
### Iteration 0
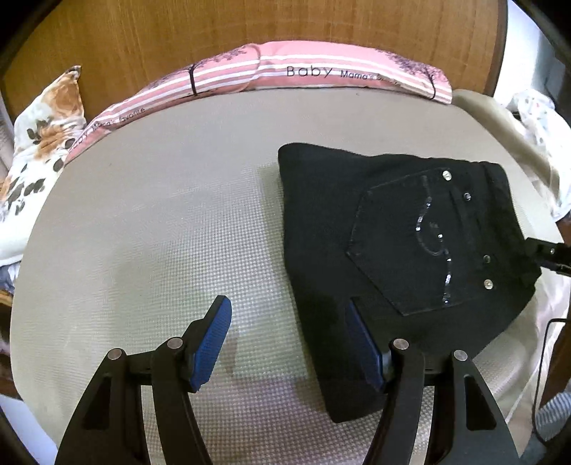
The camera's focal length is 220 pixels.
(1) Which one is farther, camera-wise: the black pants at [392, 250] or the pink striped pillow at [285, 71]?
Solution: The pink striped pillow.
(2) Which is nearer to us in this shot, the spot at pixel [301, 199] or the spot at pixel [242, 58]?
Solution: The spot at pixel [301, 199].
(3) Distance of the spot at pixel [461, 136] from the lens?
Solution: About 32 cm.
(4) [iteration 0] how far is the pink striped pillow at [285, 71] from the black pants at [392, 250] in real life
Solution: About 39 cm.
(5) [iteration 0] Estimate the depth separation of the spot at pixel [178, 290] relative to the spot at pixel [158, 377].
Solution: About 12 cm.

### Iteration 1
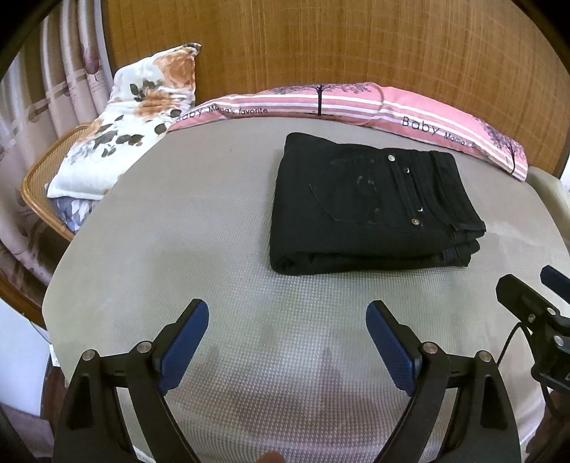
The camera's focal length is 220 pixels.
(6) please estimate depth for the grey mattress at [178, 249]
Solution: About 23 cm.
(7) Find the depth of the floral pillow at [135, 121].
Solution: About 49 cm.
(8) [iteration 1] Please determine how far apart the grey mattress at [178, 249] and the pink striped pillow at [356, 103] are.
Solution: About 45 cm.
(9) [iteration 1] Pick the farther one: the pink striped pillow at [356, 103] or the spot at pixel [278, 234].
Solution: The pink striped pillow at [356, 103].
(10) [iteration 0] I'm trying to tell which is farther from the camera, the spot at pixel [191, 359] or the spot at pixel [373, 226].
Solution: The spot at pixel [373, 226].
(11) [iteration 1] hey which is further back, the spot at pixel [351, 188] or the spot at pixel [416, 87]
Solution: The spot at pixel [416, 87].
